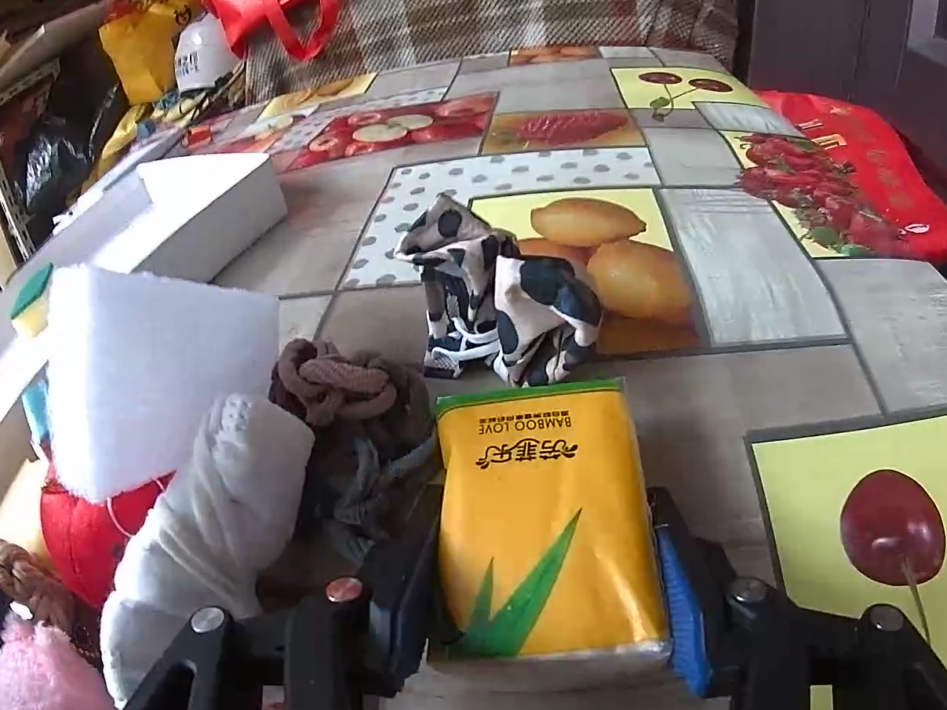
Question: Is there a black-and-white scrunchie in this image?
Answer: yes

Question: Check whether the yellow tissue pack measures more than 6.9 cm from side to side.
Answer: no

